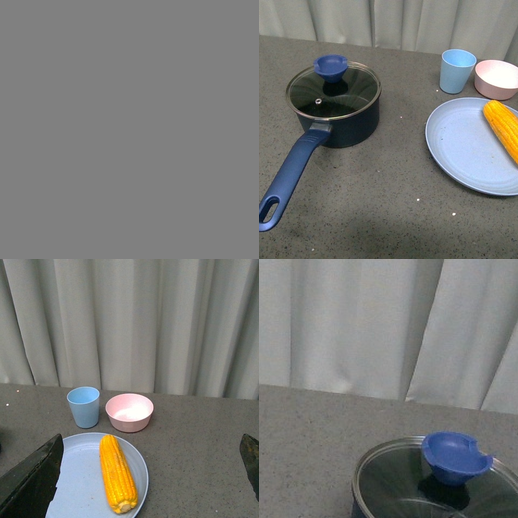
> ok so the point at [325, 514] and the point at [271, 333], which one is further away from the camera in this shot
point at [271, 333]
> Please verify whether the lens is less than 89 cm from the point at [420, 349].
Yes
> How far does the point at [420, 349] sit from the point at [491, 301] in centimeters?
12.0
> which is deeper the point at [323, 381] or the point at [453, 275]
point at [323, 381]
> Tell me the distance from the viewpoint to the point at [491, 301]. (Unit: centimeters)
68.4
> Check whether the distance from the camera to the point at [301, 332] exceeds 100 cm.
No
